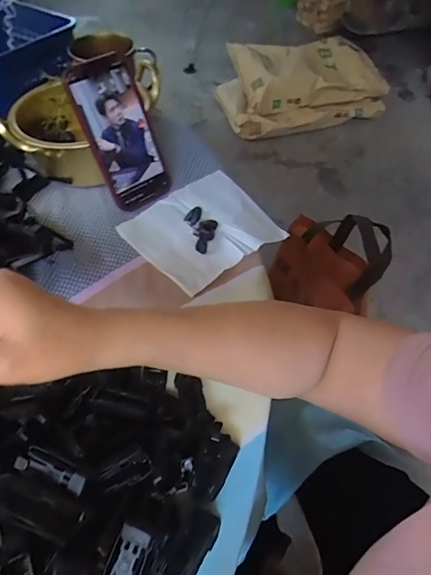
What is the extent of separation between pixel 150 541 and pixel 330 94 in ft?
7.519

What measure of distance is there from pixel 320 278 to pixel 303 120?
154.9 centimetres

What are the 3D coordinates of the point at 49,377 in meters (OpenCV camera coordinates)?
(-0.096, 0.052, 0.237)

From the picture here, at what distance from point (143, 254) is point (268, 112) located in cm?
179.3

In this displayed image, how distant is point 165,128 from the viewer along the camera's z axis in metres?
0.599

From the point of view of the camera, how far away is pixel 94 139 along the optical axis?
46.2cm

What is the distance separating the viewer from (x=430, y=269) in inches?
61.93

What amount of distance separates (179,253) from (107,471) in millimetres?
246

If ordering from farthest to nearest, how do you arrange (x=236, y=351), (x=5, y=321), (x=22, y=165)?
(x=22, y=165), (x=236, y=351), (x=5, y=321)

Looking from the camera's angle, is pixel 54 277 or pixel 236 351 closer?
pixel 236 351

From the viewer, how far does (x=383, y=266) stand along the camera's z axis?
2.297 ft

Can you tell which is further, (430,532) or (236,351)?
(236,351)

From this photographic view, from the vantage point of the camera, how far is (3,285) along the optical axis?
22.8 centimetres

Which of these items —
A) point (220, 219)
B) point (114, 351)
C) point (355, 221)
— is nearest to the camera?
point (114, 351)

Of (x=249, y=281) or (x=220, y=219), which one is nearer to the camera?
(x=249, y=281)

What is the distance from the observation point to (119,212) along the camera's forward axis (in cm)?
49.9

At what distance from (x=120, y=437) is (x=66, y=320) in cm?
10.6

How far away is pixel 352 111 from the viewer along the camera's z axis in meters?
2.125

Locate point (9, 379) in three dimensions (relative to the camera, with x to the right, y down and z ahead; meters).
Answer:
(-0.113, 0.050, 0.225)

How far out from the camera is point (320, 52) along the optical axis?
2226 millimetres

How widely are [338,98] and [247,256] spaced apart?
203.9 centimetres

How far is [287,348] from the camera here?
0.325 meters

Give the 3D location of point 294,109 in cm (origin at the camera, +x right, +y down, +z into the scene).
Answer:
(39.7, -89.8, 206.8)
